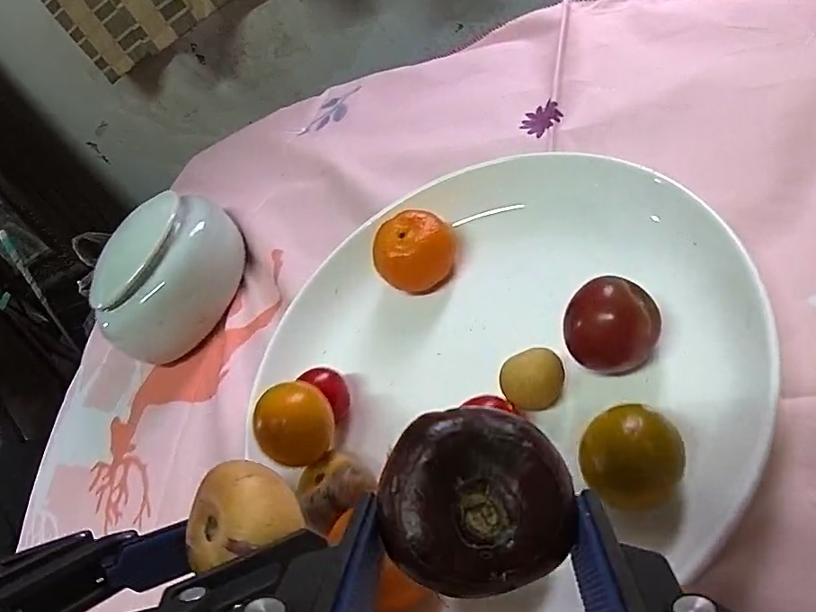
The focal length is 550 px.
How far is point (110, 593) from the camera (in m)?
0.145
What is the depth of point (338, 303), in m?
0.314
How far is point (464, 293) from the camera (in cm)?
29.5
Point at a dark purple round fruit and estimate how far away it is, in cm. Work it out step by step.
Location: (476, 492)
Endpoints: (380, 505), (572, 498)
Size in pixels = √((572 - 380)² + (505 - 498)²) = 192 px
Real size ≈ 4.1 cm
Distance = focal length × real size / size in pixels = 550 × 4.1 / 192 = 11.7 cm
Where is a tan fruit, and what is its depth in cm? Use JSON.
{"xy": [246, 508], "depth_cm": 15.0}
